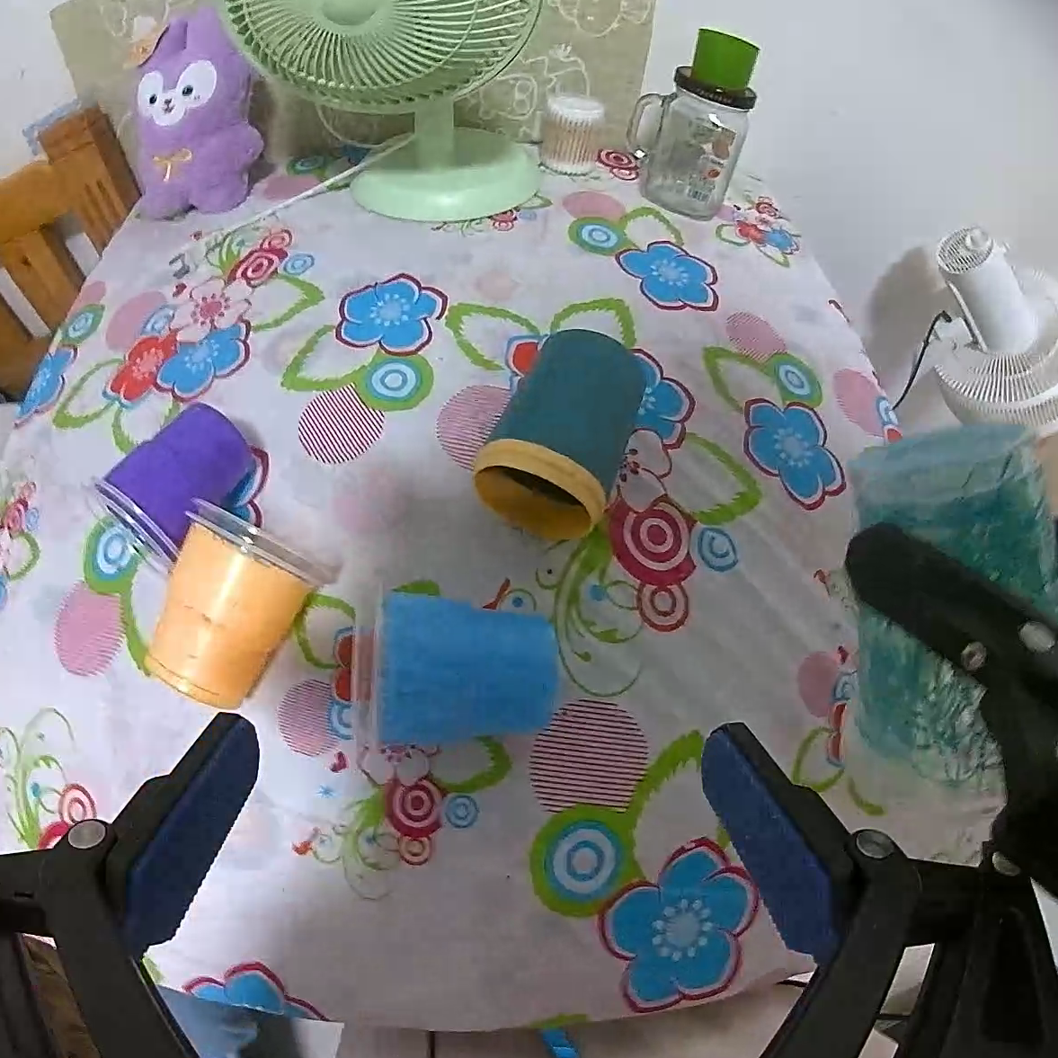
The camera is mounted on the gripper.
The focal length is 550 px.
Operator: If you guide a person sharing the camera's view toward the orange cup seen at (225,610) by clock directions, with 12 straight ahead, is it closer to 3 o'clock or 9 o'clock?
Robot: 9 o'clock
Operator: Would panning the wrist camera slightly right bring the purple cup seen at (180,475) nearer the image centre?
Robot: no
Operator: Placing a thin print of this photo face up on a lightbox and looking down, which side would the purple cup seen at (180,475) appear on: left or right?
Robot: left
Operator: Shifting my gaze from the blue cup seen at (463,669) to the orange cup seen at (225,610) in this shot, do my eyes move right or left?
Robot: left
